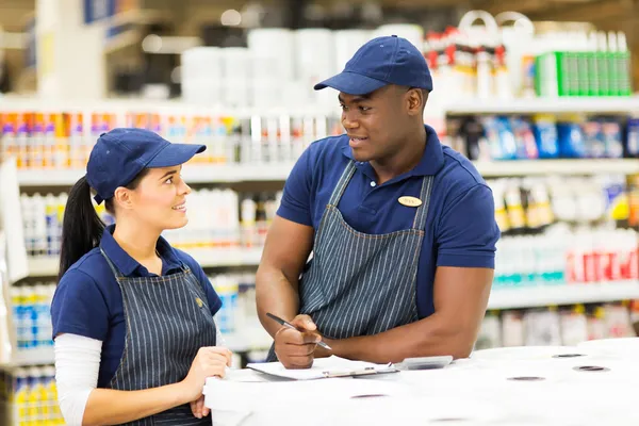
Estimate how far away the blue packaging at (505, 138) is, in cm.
607.0
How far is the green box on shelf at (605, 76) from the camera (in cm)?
627.7
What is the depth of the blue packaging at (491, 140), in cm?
605.1
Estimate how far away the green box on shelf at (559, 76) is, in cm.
616.0
